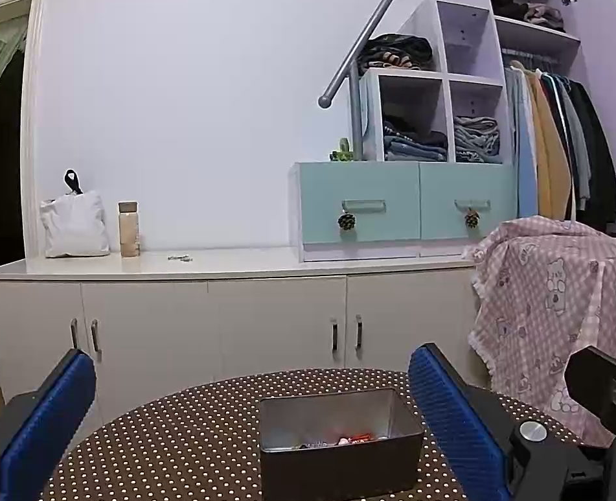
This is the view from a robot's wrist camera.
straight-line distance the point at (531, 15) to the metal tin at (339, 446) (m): 1.625
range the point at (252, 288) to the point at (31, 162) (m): 1.109
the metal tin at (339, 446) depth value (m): 0.305
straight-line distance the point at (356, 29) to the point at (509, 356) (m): 1.276
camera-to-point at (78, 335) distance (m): 0.999
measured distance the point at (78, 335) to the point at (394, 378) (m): 0.900
